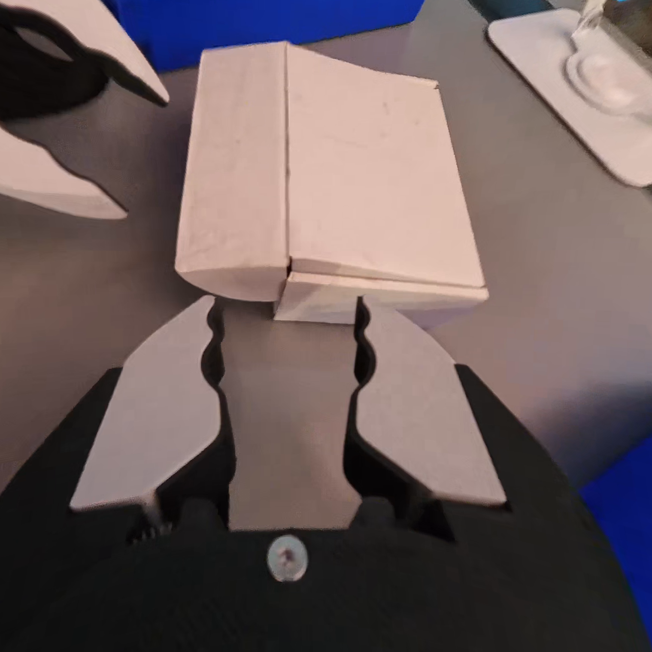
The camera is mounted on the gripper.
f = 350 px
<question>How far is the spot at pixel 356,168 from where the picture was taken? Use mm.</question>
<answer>Depth: 181 mm.</answer>
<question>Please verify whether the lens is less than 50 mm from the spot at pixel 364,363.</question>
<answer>No</answer>
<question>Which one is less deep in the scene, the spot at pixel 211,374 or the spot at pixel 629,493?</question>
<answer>Should be the spot at pixel 211,374.</answer>
